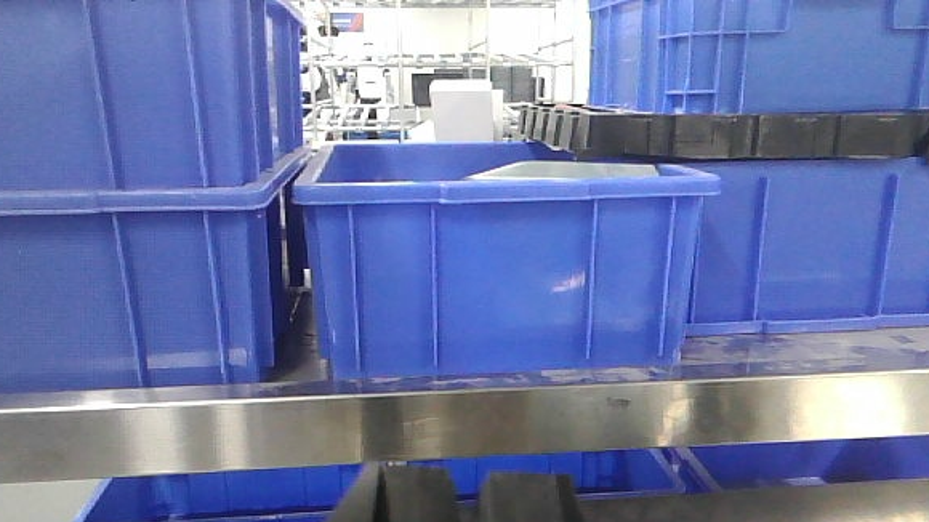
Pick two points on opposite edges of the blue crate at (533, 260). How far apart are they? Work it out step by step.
Actual size ~ 31.2 cm
Edge pixels: (309, 260), (691, 260)
Size in pixels = 691 - 309 = 382 px
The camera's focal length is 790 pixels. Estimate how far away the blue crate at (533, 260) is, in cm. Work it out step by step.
Distance from the camera = focal length * actual size / size in pixels = 790 * 31.2 / 382 = 64.5 cm
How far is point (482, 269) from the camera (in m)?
0.644
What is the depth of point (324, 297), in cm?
64.4
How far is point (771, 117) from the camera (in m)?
0.715
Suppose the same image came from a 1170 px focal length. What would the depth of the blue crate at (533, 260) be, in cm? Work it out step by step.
Distance from the camera = focal length * actual size / size in pixels = 1170 * 31.2 / 382 = 95.6 cm
